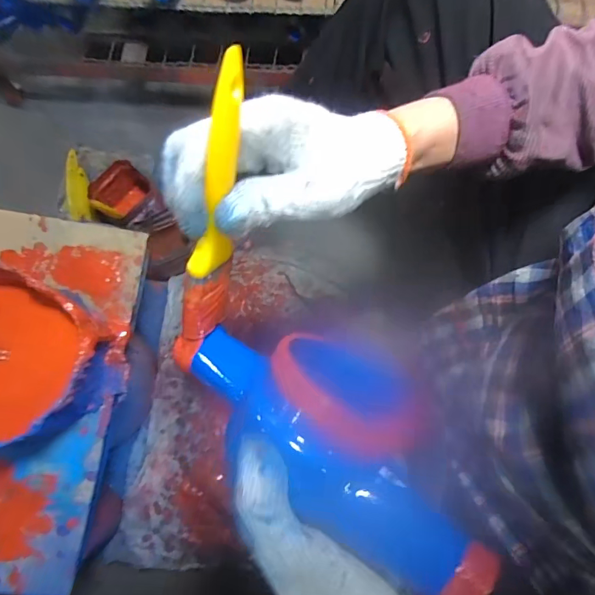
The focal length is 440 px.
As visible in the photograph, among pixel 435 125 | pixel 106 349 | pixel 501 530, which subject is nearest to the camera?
pixel 435 125

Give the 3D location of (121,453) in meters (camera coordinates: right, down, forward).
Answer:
(-0.267, 0.236, 0.661)

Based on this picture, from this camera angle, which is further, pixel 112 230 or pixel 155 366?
pixel 155 366

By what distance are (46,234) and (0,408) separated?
193mm

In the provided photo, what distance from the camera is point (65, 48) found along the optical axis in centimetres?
72.0

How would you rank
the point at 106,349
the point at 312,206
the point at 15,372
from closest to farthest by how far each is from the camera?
1. the point at 312,206
2. the point at 15,372
3. the point at 106,349

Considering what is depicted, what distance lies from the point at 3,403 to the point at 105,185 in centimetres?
39.6

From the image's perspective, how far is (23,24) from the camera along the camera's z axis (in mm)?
680

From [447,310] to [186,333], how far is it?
25.5 cm

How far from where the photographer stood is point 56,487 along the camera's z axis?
1.449 feet

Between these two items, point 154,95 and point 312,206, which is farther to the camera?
point 154,95

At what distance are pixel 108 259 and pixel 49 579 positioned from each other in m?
0.32

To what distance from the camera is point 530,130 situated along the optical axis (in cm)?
27.7

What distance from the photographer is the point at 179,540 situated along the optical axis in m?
0.64

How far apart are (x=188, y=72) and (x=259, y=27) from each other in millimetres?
134

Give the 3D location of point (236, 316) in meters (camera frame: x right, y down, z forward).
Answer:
(-0.100, 0.031, 0.719)

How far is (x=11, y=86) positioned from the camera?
0.79m

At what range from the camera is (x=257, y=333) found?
717 millimetres

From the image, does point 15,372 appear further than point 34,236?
No

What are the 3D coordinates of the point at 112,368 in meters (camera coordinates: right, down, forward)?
(-0.198, 0.076, 0.468)

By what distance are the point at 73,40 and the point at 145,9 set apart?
0.17 meters

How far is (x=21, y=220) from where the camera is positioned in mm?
486

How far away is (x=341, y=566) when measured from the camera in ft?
0.73
